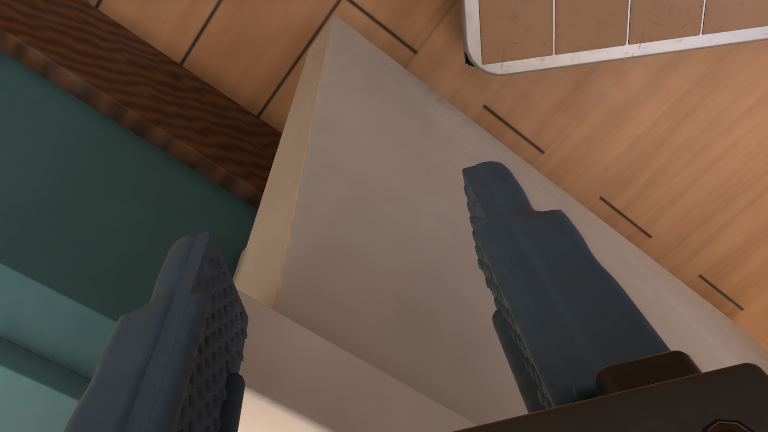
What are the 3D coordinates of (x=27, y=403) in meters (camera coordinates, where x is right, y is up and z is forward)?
(-0.264, -0.139, 0.450)

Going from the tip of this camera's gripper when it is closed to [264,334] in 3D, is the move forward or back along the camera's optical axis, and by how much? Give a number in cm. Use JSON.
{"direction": "forward", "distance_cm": 3.6}

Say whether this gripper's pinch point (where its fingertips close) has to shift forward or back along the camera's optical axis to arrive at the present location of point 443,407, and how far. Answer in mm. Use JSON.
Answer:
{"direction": "forward", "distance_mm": 70}

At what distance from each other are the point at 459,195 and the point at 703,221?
691 mm

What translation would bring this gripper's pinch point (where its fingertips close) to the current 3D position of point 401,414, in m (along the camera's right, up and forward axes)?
(0.014, -0.059, 0.050)

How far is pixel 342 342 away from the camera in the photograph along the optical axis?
24.9 cm

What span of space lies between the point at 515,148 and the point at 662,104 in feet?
0.755

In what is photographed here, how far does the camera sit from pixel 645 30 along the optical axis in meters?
0.738

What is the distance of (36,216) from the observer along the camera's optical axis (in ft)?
1.564

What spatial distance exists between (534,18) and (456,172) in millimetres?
263

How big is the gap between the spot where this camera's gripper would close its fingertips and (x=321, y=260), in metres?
0.138

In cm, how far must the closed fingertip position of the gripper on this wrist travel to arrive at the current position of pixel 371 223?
20.8

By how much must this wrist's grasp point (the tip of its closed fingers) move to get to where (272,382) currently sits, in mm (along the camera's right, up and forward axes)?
(-24, -40, 22)

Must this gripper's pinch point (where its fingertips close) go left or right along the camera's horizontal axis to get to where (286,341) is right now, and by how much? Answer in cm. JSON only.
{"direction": "left", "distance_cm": 2.2}

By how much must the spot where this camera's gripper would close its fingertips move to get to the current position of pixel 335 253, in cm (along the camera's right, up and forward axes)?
(-1.6, -1.1, 15.0)

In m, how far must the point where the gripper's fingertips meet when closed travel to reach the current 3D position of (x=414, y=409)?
0.085

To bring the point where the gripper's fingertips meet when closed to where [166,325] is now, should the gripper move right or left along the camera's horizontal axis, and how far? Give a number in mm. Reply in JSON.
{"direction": "left", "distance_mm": 33}

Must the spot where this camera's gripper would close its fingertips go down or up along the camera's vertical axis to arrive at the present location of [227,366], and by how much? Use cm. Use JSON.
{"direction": "down", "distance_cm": 2.5}

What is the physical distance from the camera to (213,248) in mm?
143

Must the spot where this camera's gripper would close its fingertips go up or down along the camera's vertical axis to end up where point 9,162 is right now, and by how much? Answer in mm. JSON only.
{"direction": "up", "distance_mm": 52}
